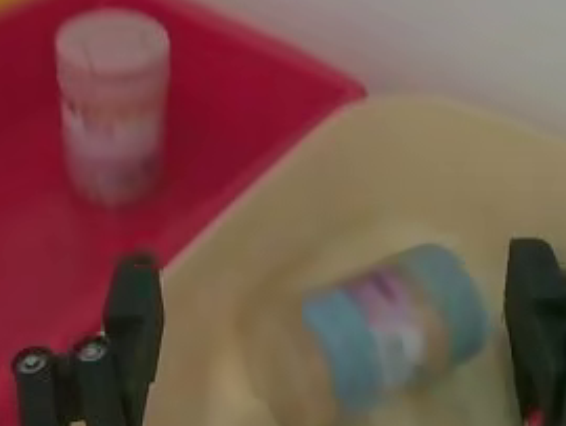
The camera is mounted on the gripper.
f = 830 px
Operator: Estimate the pink-lidded jar's real width, not how big it looks in the image. In cm, please.
Robot: 4.4 cm
Operator: Length of the pink-lidded jar? In cm, please.
Robot: 8.9 cm
